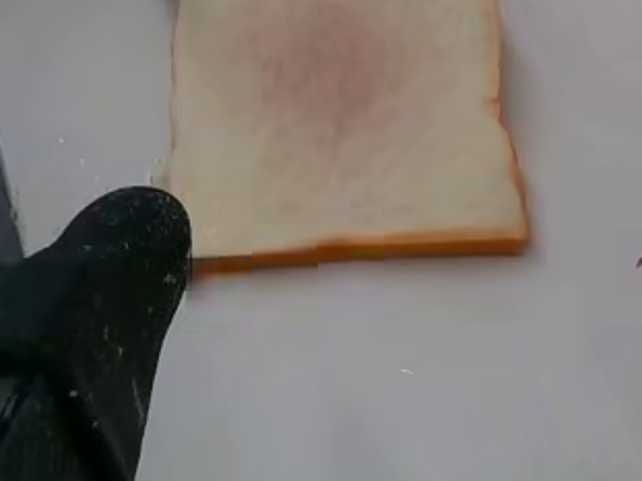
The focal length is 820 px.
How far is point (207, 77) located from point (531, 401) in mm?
149

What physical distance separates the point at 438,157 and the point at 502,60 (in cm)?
5.4

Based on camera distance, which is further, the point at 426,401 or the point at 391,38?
the point at 391,38

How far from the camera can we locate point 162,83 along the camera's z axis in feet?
0.952

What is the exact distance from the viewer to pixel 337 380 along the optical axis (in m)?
0.227

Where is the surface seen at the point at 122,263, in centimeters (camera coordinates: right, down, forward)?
(-2.0, 0.2, 8.6)

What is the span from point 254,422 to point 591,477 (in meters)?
0.088

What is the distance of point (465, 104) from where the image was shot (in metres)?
0.255

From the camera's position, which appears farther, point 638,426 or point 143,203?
point 638,426

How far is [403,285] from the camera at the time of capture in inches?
9.37

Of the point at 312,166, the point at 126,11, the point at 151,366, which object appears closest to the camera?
the point at 151,366

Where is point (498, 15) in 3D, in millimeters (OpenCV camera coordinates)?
(61, -77, 272)

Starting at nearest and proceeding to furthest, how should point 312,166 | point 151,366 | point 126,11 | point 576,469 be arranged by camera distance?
point 151,366 < point 576,469 < point 312,166 < point 126,11

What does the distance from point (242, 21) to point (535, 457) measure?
17.4 centimetres

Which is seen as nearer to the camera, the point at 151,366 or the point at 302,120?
the point at 151,366

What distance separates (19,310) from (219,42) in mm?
224

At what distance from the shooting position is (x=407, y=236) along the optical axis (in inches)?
9.33

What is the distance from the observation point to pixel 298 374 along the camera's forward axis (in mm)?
230

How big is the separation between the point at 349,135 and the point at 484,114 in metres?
0.043

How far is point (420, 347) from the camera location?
229 millimetres

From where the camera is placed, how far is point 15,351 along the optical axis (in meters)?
0.068

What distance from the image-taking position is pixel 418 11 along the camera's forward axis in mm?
277

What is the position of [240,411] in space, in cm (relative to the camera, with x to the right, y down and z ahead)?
(-2.1, 4.6, 22.7)
